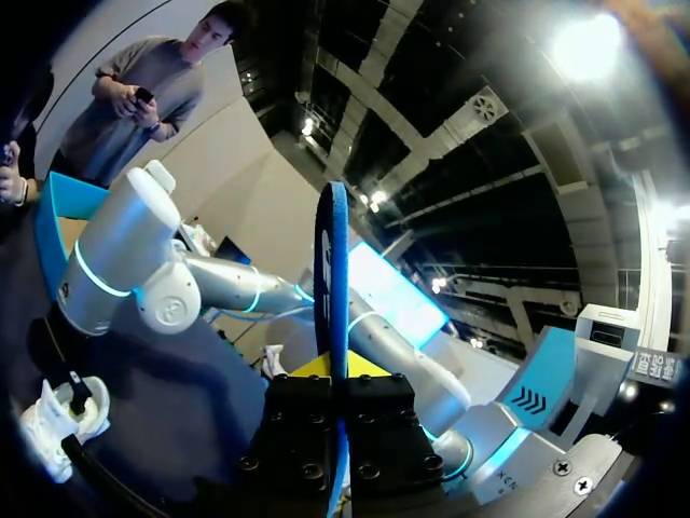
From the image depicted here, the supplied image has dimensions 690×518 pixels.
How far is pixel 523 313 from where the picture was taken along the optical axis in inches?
199.81

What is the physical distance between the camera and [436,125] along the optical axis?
12.046ft

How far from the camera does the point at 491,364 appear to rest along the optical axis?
2.13 metres

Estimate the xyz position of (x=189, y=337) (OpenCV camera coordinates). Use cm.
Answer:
(-56.0, 26.5, 66.2)

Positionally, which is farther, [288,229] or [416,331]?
[288,229]

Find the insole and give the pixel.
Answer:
(332, 271)

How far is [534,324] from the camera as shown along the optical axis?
4.88 meters

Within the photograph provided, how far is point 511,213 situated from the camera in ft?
12.68

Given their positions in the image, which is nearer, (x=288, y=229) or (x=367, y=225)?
(x=288, y=229)

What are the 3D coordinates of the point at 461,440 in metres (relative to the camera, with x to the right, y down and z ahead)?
(0.234, 0.348, 0.303)

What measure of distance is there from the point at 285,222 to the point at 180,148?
1.43m

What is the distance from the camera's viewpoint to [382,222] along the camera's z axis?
7719 mm

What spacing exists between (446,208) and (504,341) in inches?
204.29

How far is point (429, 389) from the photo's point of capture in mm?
280

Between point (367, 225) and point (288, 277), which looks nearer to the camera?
point (288, 277)

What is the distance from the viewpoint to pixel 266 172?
2356 millimetres

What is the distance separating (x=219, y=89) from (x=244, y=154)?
34.37 inches

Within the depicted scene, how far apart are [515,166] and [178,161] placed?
5156 millimetres
